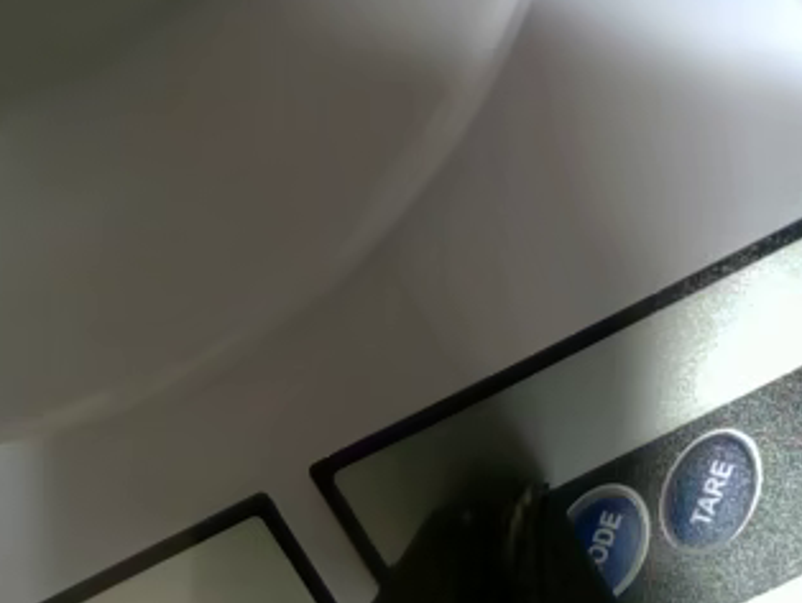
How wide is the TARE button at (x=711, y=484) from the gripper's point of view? 0.4 in
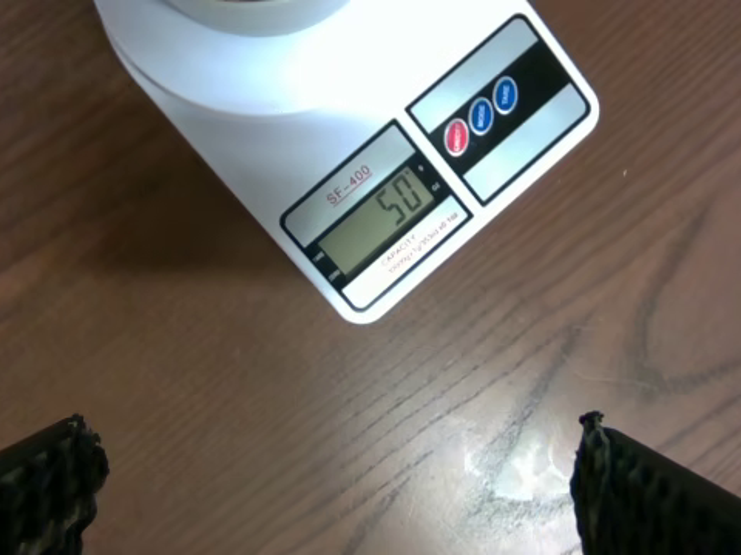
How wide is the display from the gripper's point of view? 0.7 in
